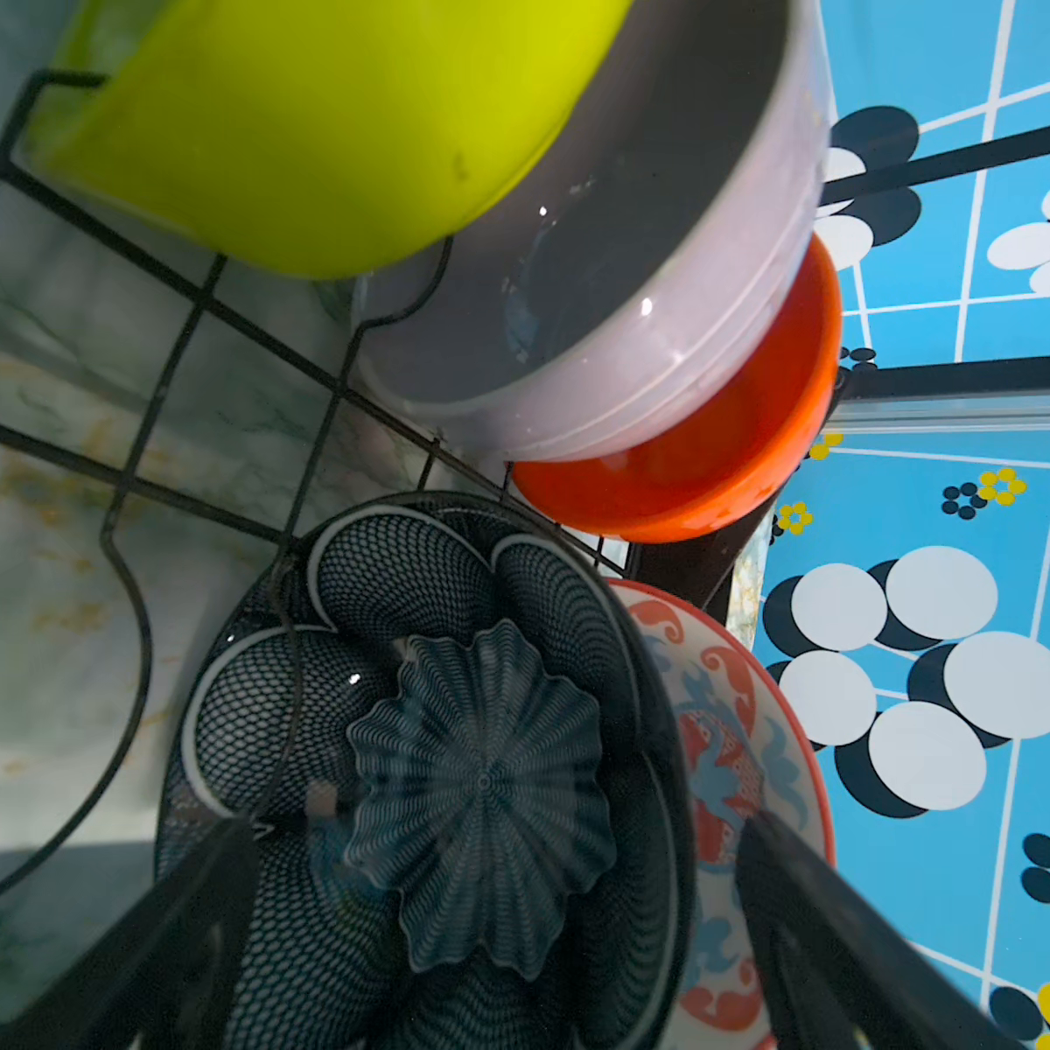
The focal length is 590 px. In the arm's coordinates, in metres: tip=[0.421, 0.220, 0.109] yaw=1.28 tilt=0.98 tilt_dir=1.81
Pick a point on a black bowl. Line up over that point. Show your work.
Black bowl: at (426, 772)
Going straight down, the gripper lands at: (236, 729)
Offset right in the picture ≈ 0.030 m
Offset up in the picture ≈ -0.011 m
Picture right, in the arm's axes = (cos(yaw), sin(yaw)) = (cos(1.28), sin(1.28)) = (0.287, 0.958)
Picture up, in the arm's axes = (-sin(yaw), cos(yaw)) = (-0.958, 0.287)
Move = offset right × picture right + offset up × picture up = 0.030 × (0.287, 0.958) + (-0.011) × (-0.958, 0.287) = (0.019, 0.026) m
New position = tip + move = (0.421, 0.220) + (0.019, 0.026) = (0.440, 0.246) m
Distance to move = √(0.019² + 0.026²) = 0.032 m
Lined up already (within 0.02 m)? 0.032 ≥ 0.02, so no
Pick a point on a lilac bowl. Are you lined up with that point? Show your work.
Lilac bowl: at (653, 299)
Going straight down, the gripper lands at: (236, 729)
Offset right in the picture ≈ 0.024 m
Offset up in the picture ≈ 0.085 m
Picture right, in the arm's axes = (cos(yaw), sin(yaw)) = (cos(1.28), sin(1.28)) = (0.287, 0.958)
Picture up, in the arm's axes = (-sin(yaw), cos(yaw)) = (-0.958, 0.287)
Move = offset right × picture right + offset up × picture up = 0.024 × (0.287, 0.958) + 0.085 × (-0.958, 0.287) = (-0.075, 0.047) m
New position = tip + move = (0.421, 0.220) + (-0.075, 0.047) = (0.346, 0.267) m
Distance to move = √((-0.075)² + 0.047²) = 0.089 m
Lined up (within 0.02 m)? 0.089 ≥ 0.02, so no
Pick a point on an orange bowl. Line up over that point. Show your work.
Orange bowl: at (727, 455)
Going straight down, the gripper lands at: (236, 729)
Offset right in the picture ≈ 0.094 m
Offset up in the picture ≈ 0.065 m
Picture right, in the arm's axes = (cos(yaw), sin(yaw)) = (cos(1.28), sin(1.28)) = (0.287, 0.958)
Picture up, in the arm's axes = (-sin(yaw), cos(yaw)) = (-0.958, 0.287)
Move = offset right × picture right + offset up × picture up = 0.094 × (0.287, 0.958) + 0.065 × (-0.958, 0.287) = (-0.035, 0.109) m
New position = tip + move = (0.421, 0.220) + (-0.035, 0.109) = (0.386, 0.329) m
Distance to move = √((-0.035)² + 0.109²) = 0.114 m
Lined up already (within 0.02 m)? 0.114 ≥ 0.02, so no
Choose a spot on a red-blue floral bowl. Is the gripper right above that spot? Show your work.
Red-blue floral bowl: at (737, 756)
Going straight down, the gripper lands at: (236, 729)
Offset right in the picture ≈ 0.104 m
Offset up in the picture ≈ -0.016 m
Picture right, in the arm's axes = (cos(yaw), sin(yaw)) = (cos(1.28), sin(1.28)) = (0.287, 0.958)
Picture up, in the arm's axes = (-sin(yaw), cos(yaw)) = (-0.958, 0.287)
Move = offset right × picture right + offset up × picture up = 0.104 × (0.287, 0.958) + (-0.016) × (-0.958, 0.287) = (0.045, 0.095) m
New position = tip + move = (0.421, 0.220) + (0.045, 0.095) = (0.466, 0.315) m
Distance to move = √(0.045² + 0.095²) = 0.105 m
Lined up (within 0.02 m)? 0.105 ≥ 0.02, so no
